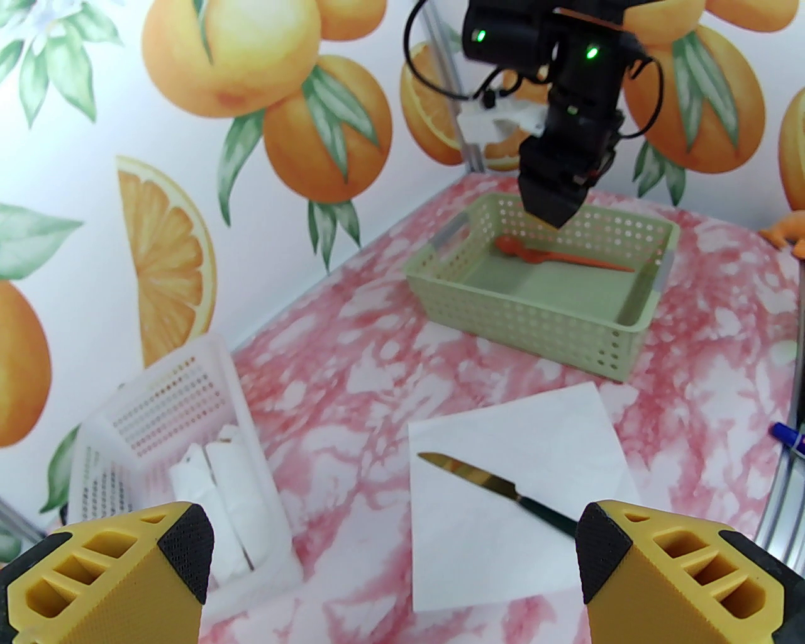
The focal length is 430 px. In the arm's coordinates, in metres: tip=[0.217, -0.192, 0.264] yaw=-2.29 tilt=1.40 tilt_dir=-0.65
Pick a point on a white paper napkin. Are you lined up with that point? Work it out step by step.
White paper napkin: at (479, 548)
Where the gripper would land if lowered straight down: (489, 639)
Offset right in the image ≈ 0.003 m
Offset up in the image ≈ 0.083 m
Image right, in the arm's axes = (cos(yaw), sin(yaw)) = (cos(-2.29), sin(-2.29)) = (-0.659, -0.752)
Image up, in the arm's axes = (-sin(yaw), cos(yaw)) = (0.752, -0.659)
Move = offset right × image right + offset up × image up = 0.003 × (-0.659, -0.752) + 0.083 × (0.752, -0.659) = (0.060, -0.057) m
Goal = tip + move = (0.217, -0.192) + (0.060, -0.057) = (0.277, -0.249) m
Length of the move = √(0.060² + (-0.057)²) = 0.083 m
Lined up (within 0.02 m)? 0.083 ≥ 0.02, so no
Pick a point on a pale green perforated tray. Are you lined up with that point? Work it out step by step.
Pale green perforated tray: at (538, 321)
Where the gripper would land if lowered straight down: (489, 639)
Offset right in the image ≈ 0.104 m
Offset up in the image ≈ 0.271 m
Image right, in the arm's axes = (cos(yaw), sin(yaw)) = (cos(-2.29), sin(-2.29)) = (-0.659, -0.752)
Image up, in the arm's axes = (-sin(yaw), cos(yaw)) = (0.752, -0.659)
Move = offset right × image right + offset up × image up = 0.104 × (-0.659, -0.752) + 0.271 × (0.752, -0.659) = (0.135, -0.257) m
Goal = tip + move = (0.217, -0.192) + (0.135, -0.257) = (0.352, -0.449) m
Length of the move = √(0.135² + (-0.257)²) = 0.290 m
Lined up (within 0.02 m)? 0.290 ≥ 0.02, so no
